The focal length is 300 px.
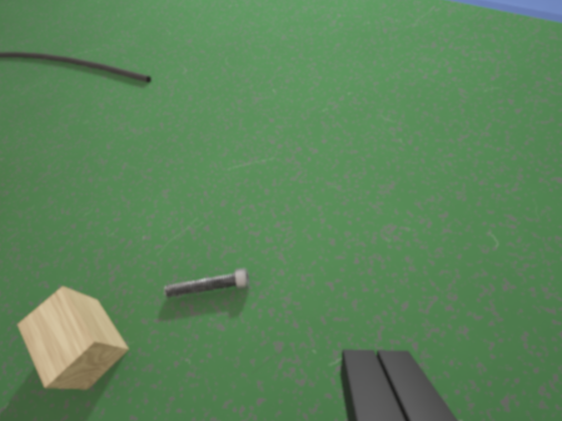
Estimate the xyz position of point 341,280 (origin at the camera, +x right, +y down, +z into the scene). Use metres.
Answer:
(0.026, 0.031, 0.133)

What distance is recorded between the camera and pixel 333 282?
133 mm

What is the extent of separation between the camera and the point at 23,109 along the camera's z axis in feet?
0.82

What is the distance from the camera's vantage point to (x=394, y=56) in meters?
0.21

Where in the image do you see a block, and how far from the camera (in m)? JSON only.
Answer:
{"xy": [71, 340], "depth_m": 0.114}

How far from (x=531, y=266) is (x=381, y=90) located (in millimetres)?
126

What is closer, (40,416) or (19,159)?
(40,416)

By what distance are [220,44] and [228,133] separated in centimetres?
11.0

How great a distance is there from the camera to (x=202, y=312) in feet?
0.44

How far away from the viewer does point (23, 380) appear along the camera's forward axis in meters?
0.13

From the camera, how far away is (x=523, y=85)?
176 millimetres

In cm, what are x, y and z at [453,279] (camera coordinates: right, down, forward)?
(7.2, 2.9, 12.7)

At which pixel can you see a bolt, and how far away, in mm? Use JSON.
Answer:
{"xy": [209, 284], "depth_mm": 135}

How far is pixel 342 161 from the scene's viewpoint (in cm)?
16.8

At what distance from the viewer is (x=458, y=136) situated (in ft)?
0.54

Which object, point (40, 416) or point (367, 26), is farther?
point (367, 26)

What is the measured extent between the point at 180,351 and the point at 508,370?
0.408ft

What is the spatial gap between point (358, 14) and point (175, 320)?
0.851 ft
